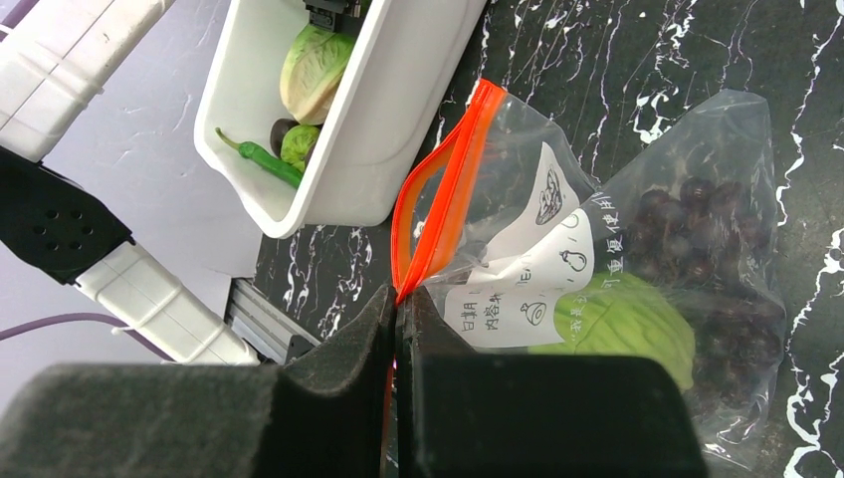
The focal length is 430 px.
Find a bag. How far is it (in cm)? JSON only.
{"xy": [563, 268], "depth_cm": 16.1}
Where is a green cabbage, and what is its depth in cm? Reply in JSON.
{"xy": [320, 50], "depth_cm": 51.5}
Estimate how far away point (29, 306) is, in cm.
58.3
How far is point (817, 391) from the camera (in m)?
0.262
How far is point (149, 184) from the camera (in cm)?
64.7
